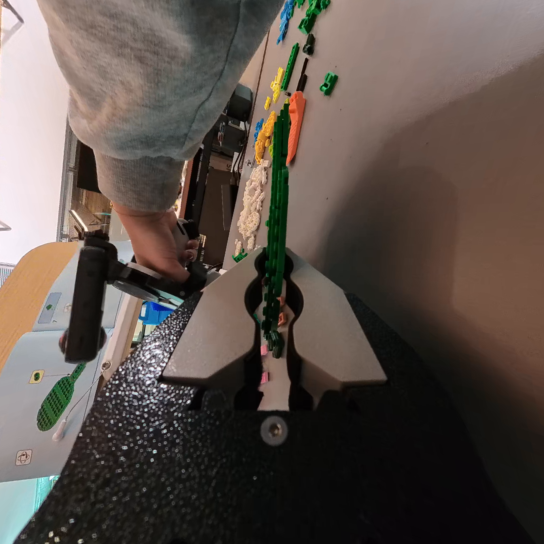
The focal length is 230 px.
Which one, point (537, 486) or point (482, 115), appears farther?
point (482, 115)

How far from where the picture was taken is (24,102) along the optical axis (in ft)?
9.09

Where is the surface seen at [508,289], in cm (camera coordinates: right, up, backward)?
(7.1, -0.5, -6.9)

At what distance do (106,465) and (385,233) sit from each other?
0.419 feet

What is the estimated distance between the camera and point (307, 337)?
0.08 meters

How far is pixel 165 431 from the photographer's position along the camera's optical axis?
49 millimetres

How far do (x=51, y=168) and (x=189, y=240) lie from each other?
408.7 centimetres

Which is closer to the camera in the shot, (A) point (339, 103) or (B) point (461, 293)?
(B) point (461, 293)

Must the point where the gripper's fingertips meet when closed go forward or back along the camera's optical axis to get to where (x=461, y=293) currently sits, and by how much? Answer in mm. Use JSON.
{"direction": "back", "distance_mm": 72}

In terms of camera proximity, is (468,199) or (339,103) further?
(339,103)

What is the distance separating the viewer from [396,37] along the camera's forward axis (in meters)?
0.13

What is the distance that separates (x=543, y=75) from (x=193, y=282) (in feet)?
0.91

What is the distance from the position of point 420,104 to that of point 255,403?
10.11 inches

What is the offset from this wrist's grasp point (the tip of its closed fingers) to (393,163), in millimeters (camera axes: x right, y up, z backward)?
(62, 41, 34)

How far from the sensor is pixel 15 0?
8.484 feet

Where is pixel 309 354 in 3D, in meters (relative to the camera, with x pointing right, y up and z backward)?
(0.012, -0.025, -0.070)

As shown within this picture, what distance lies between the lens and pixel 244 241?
0.38m

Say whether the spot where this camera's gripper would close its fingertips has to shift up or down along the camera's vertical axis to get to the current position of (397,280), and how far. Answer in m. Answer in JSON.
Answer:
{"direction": "down", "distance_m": 0.019}

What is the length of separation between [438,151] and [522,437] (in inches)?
4.00

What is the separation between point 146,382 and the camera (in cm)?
6.2

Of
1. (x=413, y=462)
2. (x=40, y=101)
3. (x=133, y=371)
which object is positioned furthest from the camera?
(x=40, y=101)

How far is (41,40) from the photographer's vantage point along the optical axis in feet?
8.92

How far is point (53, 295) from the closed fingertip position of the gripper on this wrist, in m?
0.45

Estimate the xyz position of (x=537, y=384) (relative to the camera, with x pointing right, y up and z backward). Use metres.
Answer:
(0.071, -0.030, -0.061)

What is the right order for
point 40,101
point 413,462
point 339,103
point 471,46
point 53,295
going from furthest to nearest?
point 40,101 > point 53,295 > point 339,103 > point 471,46 > point 413,462

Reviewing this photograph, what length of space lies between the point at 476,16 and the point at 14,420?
548 millimetres

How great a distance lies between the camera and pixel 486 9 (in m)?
0.09
